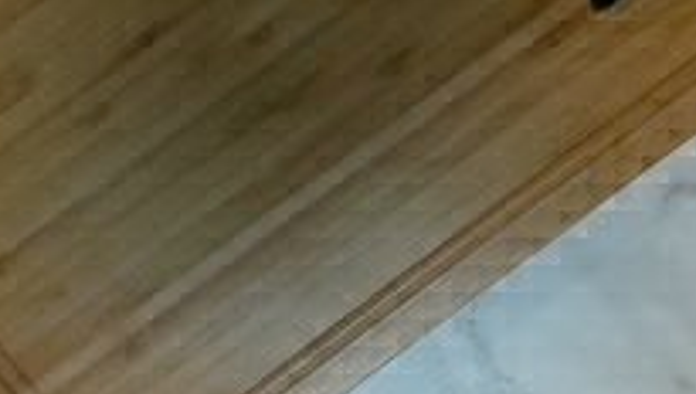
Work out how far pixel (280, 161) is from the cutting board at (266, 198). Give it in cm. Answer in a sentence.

I'd say 1.7 centimetres.

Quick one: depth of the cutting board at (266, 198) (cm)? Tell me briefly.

About 43.1 centimetres.

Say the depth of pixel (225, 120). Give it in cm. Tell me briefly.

Roughly 43.4 centimetres from the viewpoint.

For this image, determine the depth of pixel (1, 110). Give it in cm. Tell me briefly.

Somewhere near 43.3 centimetres.

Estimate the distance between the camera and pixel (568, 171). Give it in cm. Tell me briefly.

Roughly 44.0 centimetres from the viewpoint.

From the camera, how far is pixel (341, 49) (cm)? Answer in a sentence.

It's 43.9 centimetres away.

